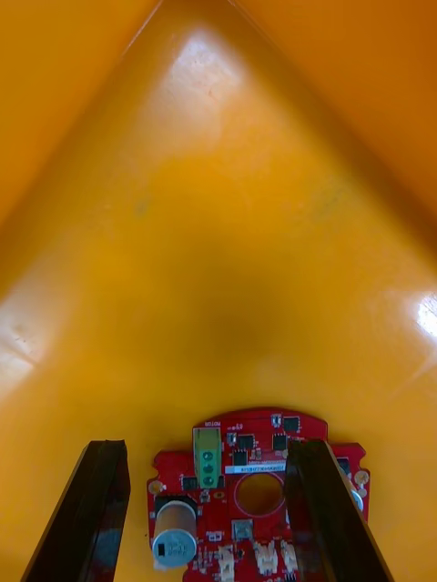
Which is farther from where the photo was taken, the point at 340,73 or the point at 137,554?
the point at 137,554

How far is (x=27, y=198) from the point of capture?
11.4cm

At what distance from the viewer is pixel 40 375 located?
13.2 cm

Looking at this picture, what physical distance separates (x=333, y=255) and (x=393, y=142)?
0.039m

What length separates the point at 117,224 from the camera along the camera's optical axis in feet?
0.386

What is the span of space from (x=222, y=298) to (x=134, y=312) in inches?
1.24

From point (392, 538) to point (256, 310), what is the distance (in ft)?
0.436

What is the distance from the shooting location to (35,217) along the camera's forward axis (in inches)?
4.56

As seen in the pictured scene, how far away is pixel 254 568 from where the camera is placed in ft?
0.486

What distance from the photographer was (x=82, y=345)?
12.9cm

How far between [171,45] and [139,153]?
3.2 cm

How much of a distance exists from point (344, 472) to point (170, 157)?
139 mm

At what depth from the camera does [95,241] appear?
0.119 metres

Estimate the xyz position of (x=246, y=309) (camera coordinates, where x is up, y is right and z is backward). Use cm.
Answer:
(-1.0, 1.3, -12.8)

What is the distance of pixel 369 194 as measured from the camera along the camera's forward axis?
0.118 metres

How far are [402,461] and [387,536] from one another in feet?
0.139

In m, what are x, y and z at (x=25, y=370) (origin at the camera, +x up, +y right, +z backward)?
(-0.033, -0.068, -0.131)

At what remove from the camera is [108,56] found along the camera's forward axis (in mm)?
101

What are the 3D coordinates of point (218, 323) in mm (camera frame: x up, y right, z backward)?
(-15, 3, -129)

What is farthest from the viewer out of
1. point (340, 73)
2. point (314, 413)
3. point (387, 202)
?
point (314, 413)

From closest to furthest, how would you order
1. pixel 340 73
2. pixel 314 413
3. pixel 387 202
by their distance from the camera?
pixel 340 73, pixel 387 202, pixel 314 413

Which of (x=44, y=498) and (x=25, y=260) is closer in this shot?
(x=25, y=260)
